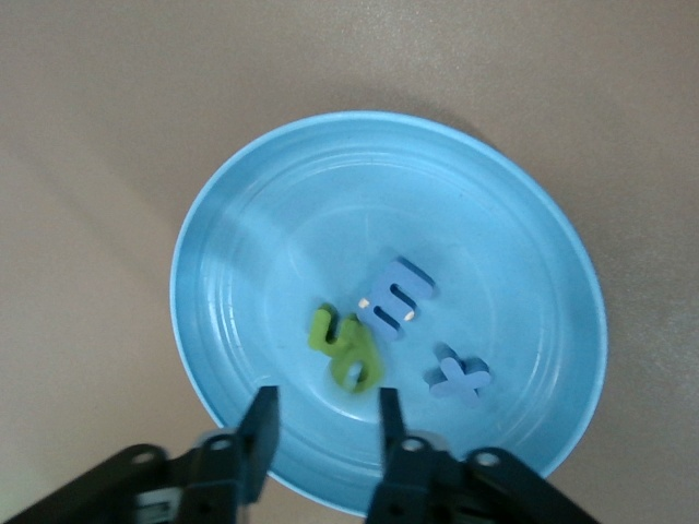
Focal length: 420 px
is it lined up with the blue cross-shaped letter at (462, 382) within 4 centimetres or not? No
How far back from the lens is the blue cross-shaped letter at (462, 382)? 20.2 centimetres
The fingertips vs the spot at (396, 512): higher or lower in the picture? Higher
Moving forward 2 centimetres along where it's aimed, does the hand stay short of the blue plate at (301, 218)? Yes
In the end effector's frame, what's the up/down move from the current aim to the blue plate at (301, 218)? Up: 8.1 centimetres
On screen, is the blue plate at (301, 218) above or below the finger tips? Above
